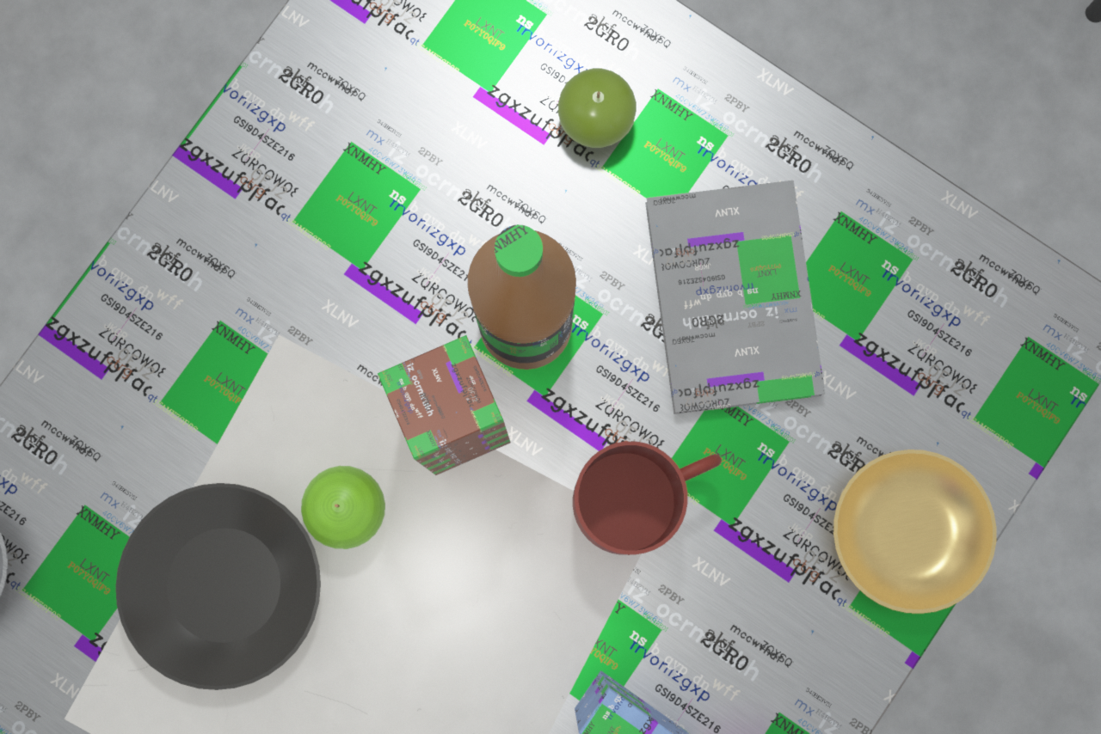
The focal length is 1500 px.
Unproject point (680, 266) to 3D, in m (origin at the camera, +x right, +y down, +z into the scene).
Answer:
(0.106, -0.081, 1.221)

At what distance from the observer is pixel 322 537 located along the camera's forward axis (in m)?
1.161

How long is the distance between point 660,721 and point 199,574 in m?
0.394

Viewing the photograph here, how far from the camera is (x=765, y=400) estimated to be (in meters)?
1.208

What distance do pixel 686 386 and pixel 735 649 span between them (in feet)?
0.699

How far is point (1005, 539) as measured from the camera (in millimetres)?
2012

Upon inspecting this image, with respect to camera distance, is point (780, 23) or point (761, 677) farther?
point (780, 23)

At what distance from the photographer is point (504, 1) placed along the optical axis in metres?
1.267

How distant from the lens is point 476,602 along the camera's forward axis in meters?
1.203

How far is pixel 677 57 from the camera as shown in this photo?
49.63 inches

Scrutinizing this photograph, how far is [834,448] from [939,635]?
87.7cm

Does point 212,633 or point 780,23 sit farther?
point 780,23

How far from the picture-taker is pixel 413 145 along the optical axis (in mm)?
1251

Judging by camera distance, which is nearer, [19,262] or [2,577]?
[2,577]

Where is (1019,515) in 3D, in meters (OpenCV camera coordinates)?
(0.629, 0.199, 2.016)

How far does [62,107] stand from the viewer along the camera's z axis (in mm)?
2085

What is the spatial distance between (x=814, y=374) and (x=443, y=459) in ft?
1.033
